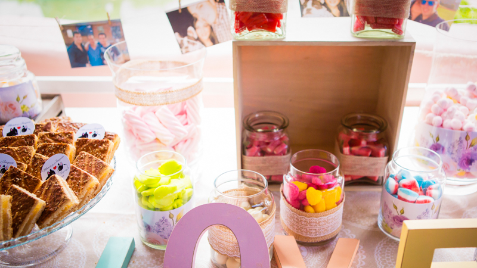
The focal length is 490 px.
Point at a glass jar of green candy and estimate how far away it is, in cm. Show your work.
Position in the image: (161, 195)
Edges: (155, 248), (167, 150)
Size in the image = √((167 − 155)² + (248 − 150)²) = 99 px
Actual size ≈ 13.2 cm
Depth = focal length × actual size ÷ size in the image = 490 × 13.2 ÷ 99 = 65.3 cm
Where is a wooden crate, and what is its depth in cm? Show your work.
Position in the image: (321, 80)
Edges: (235, 84), (408, 77)
Size in the image = √((408 − 235)² + (84 − 77)²) = 173 px
Actual size ≈ 30.4 cm
Depth = focal length × actual size ÷ size in the image = 490 × 30.4 ÷ 173 = 86.1 cm
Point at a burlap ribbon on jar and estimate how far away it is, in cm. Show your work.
Position in the image: (156, 94)
Edges: (113, 80), (203, 89)
Size in the image = √((203 − 113)² + (89 − 80)²) = 90 px
Actual size ≈ 14.1 cm
Depth = focal length × actual size ÷ size in the image = 490 × 14.1 ÷ 90 = 76.8 cm
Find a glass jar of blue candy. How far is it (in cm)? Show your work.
Position in the image: (411, 189)
Edges: (390, 236), (429, 149)
Size in the image = √((429 − 390)² + (236 − 149)²) = 95 px
Actual size ≈ 13.3 cm
Depth = focal length × actual size ÷ size in the image = 490 × 13.3 ÷ 95 = 68.6 cm
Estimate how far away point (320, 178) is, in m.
0.66
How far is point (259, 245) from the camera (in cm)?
55.2
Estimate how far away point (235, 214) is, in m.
0.55
